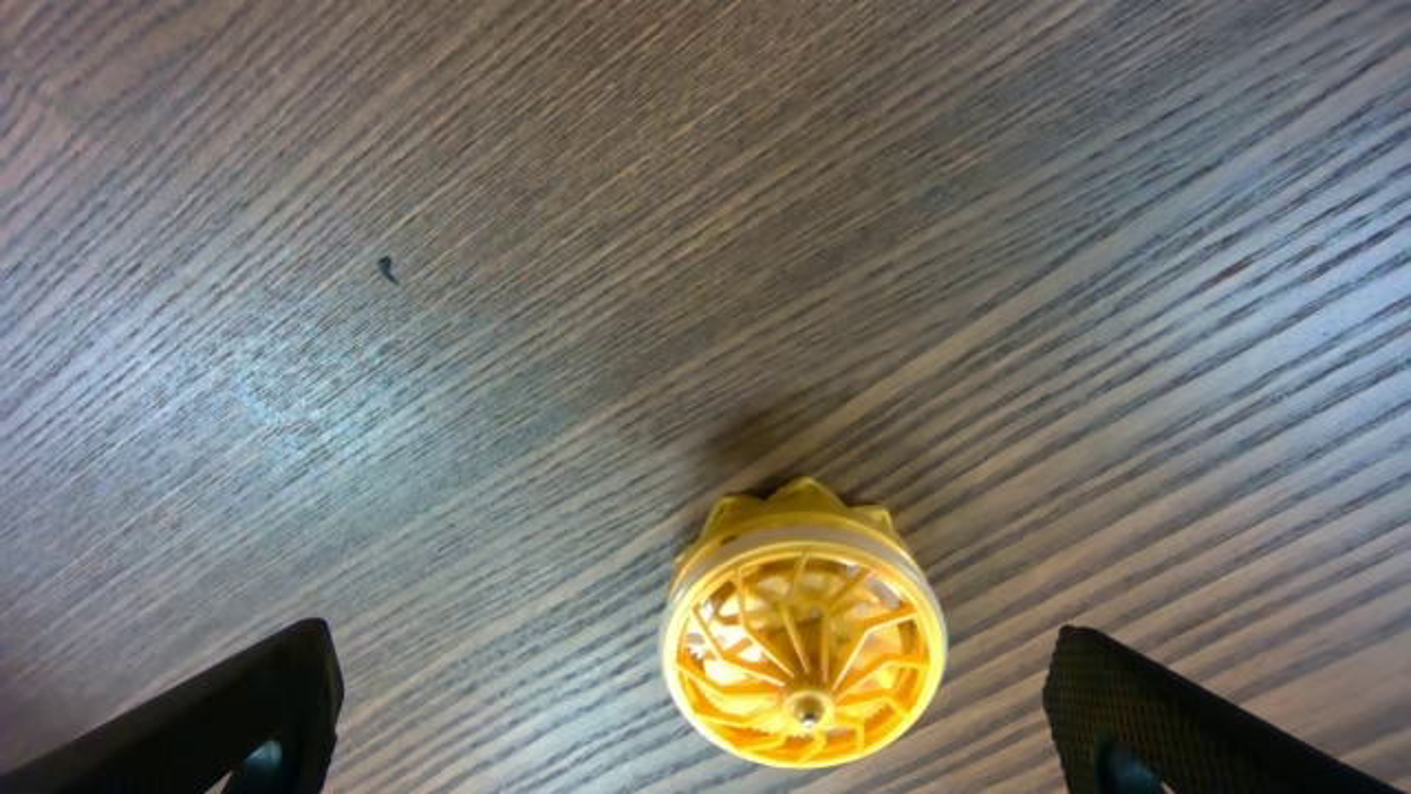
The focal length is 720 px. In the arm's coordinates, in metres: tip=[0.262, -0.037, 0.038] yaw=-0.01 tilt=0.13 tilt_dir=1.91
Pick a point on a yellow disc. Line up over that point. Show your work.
Yellow disc: at (801, 625)
Spot straight below the gripper: (707, 526)
Gap right in the picture ≈ 0.016 m
Gap up in the picture ≈ -0.013 m
Picture right, in the arm's axes = (cos(yaw), sin(yaw)) = (cos(-0.01), sin(-0.01)) = (1.000, -0.010)
Picture up, in the arm's axes = (-sin(yaw), cos(yaw)) = (0.010, 1.000)
Move = gap right × picture right + gap up × picture up = 0.016 × (1.000, -0.010) + (-0.013) × (0.010, 1.000) = (0.016, -0.013) m
Target = tip + move = (0.262, -0.037) + (0.016, -0.013) = (0.278, -0.050) m
Length of the move = √(0.016² + (-0.013)²) = 0.021 m
Lined up before moving (within 0.02 m)? 0.021 ≥ 0.02, so no
